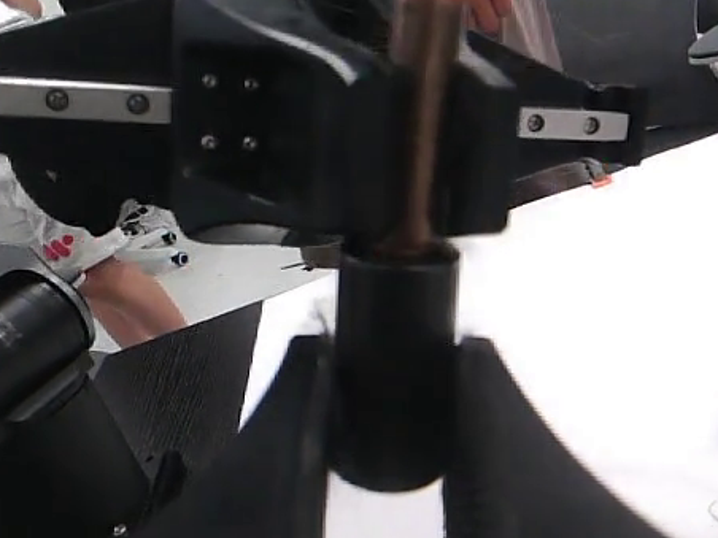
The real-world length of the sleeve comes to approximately three centimetres.
